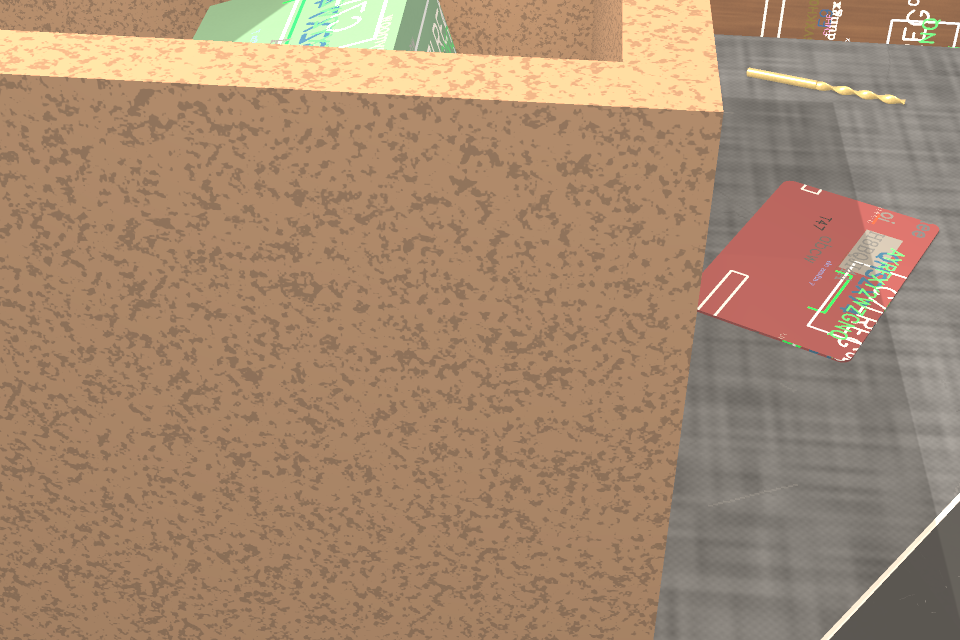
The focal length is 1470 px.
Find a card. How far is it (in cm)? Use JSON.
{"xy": [814, 269], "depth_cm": 45.6}
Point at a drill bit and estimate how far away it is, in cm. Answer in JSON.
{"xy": [819, 85], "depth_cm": 55.4}
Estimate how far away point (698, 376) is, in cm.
41.4
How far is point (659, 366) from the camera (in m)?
0.206
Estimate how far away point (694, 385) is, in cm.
41.0
